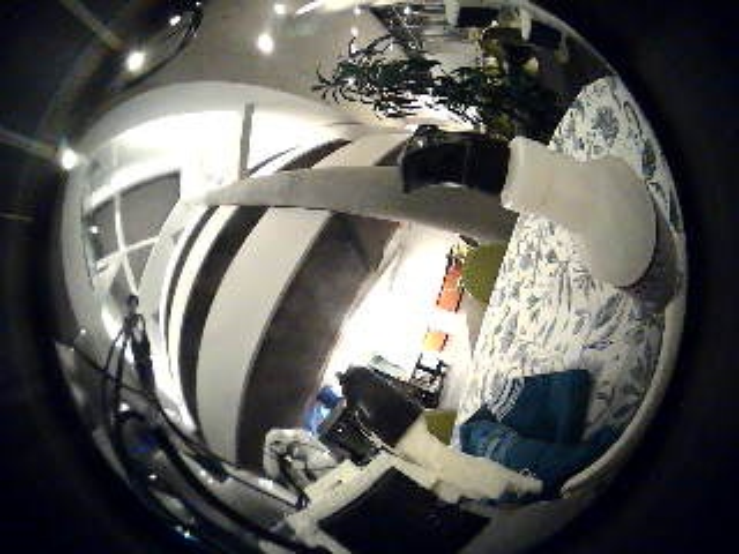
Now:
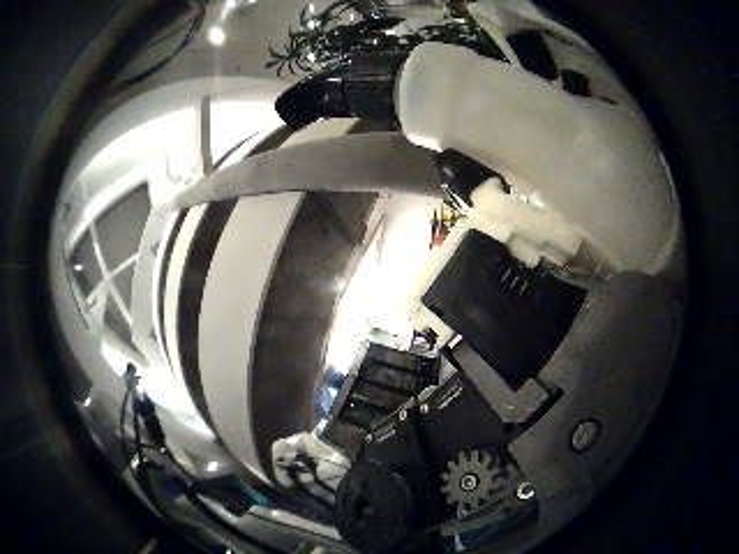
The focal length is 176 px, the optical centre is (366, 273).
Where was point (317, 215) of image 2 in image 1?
[340, 234]
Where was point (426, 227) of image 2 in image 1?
[441, 262]
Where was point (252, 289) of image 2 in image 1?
[269, 293]
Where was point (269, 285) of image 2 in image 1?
[285, 291]
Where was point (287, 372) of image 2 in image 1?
[284, 380]
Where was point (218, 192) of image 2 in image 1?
[249, 198]
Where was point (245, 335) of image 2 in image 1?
[253, 335]
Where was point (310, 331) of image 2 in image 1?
[315, 344]
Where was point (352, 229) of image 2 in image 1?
[370, 253]
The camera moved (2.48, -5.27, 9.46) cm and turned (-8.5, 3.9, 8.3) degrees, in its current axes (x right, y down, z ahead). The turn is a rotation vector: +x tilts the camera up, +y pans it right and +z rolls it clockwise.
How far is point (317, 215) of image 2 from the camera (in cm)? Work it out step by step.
Same point in image 1: (340, 234)
Lens distortion: small
Without the rotation = (340, 234) rotated by (8.5, -3.9, -8.3) degrees = (319, 210)
Disparity in y = 210 - 215 = -5 px, too small to triangulate
Depth by eye ~ 217.7 cm
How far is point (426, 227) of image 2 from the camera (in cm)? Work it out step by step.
Same point in image 1: (441, 262)
Lens distortion: small
Without the rotation = (441, 262) rotated by (8.5, -3.9, -8.3) degrees = (425, 226)
Disparity in x = 425 - 426 = -1 px, too small to triangulate
Depth by eye ~ 541.5 cm
